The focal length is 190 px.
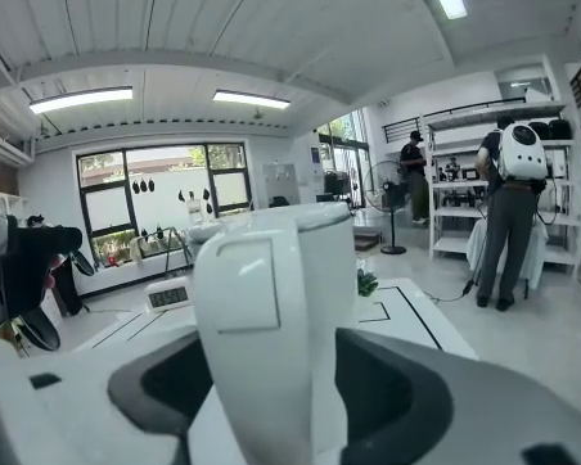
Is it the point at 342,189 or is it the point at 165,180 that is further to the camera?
the point at 342,189

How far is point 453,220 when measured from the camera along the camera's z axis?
3.25m

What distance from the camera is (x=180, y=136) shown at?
10.775ft

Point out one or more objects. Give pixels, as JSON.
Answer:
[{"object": "handle", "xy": [259, 332]}]

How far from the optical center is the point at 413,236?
3416 millimetres

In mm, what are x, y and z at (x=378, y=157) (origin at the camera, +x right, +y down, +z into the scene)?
(2858, -2427, 5824)

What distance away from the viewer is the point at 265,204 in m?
4.15

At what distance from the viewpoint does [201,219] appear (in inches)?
135.41

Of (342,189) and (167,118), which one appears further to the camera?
(342,189)

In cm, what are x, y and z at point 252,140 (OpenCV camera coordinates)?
(-85.5, -212.5, 418.6)

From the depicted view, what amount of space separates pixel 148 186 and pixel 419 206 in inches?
204.43

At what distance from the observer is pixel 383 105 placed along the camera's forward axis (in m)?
5.52

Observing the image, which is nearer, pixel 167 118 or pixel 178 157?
pixel 167 118

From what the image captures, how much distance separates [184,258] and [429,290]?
12.622ft

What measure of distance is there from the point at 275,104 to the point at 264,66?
586 millimetres

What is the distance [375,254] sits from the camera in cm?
289.9

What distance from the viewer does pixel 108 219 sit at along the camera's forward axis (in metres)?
2.81

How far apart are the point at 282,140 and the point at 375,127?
350.1 centimetres
